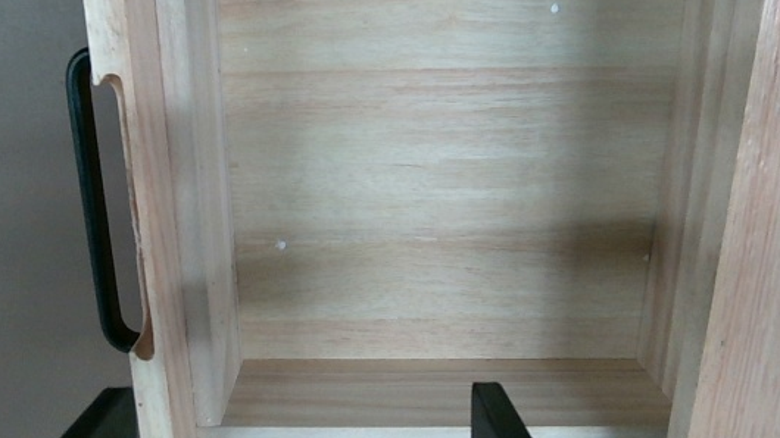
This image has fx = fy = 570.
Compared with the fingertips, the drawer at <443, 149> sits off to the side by 7.2 cm right.
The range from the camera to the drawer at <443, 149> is 33.6 cm.
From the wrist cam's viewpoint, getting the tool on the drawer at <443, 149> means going up.
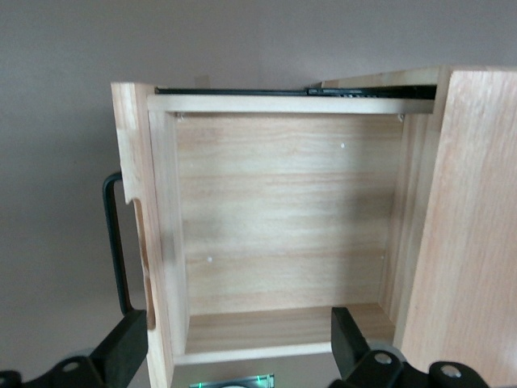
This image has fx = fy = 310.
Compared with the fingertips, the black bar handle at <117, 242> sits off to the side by 13.0 cm left.
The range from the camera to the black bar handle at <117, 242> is 31.1 cm.
